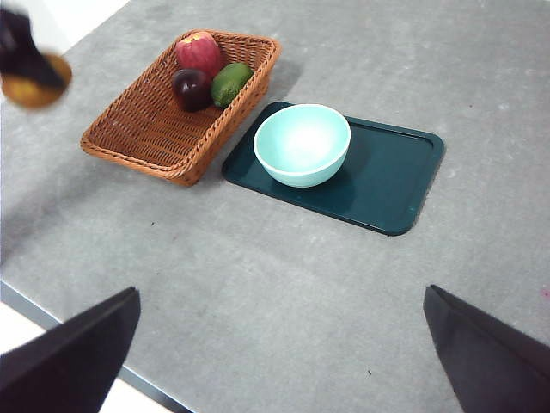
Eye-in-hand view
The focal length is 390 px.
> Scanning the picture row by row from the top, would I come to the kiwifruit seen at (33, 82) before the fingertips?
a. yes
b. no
a
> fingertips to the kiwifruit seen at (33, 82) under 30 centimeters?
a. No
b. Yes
a
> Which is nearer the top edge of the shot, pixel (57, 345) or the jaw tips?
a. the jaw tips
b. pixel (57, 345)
a
